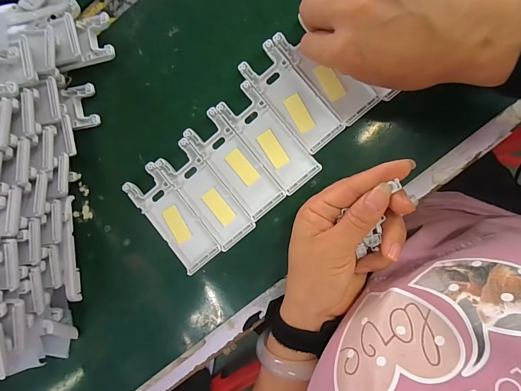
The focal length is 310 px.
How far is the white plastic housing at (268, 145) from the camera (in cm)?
28.1
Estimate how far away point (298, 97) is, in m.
0.275
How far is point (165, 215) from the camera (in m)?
0.286
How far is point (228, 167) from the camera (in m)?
0.280
